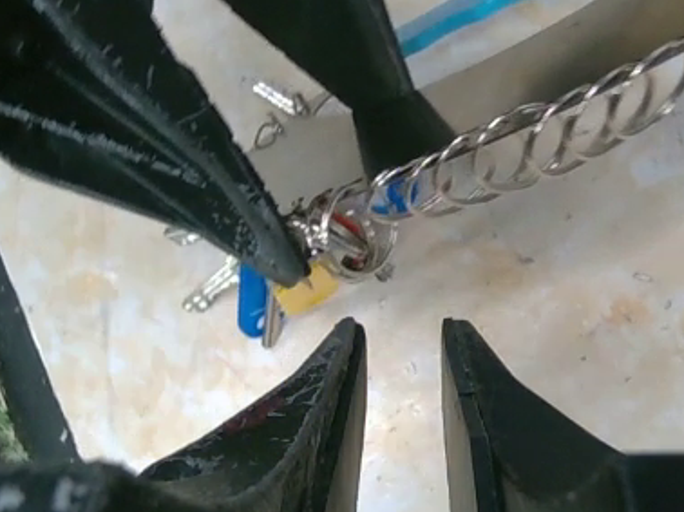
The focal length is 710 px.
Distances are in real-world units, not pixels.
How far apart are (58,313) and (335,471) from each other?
0.234 meters

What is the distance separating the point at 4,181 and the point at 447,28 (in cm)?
20.6

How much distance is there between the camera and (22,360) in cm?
32.3

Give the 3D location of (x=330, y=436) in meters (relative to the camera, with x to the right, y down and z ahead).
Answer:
(-0.001, 0.024, 0.094)

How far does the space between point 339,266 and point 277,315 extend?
113 millimetres

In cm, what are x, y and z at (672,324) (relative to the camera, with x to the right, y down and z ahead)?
(11.7, 2.5, 24.1)

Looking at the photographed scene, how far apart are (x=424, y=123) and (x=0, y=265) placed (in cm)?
23.8

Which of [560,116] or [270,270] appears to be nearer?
[560,116]

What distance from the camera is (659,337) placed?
24.1 cm

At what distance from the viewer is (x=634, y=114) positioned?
0.453 feet

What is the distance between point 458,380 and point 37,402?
10.09 inches

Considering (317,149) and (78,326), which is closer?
(317,149)

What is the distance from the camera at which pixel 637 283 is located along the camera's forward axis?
0.246 m

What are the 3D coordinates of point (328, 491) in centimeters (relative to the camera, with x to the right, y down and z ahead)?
(-0.1, 2.9, 9.0)

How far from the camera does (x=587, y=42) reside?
0.504 feet

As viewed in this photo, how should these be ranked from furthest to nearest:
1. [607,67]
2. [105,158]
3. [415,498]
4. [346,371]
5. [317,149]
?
[415,498], [317,149], [105,158], [607,67], [346,371]

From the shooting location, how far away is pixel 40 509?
35 mm

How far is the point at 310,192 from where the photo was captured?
0.174m

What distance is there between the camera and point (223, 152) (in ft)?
0.508

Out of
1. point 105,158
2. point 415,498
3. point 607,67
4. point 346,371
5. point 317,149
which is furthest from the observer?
point 415,498

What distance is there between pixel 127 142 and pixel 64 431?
0.618 feet

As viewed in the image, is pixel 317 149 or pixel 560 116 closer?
pixel 560 116

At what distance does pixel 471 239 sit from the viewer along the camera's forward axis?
10.43 inches
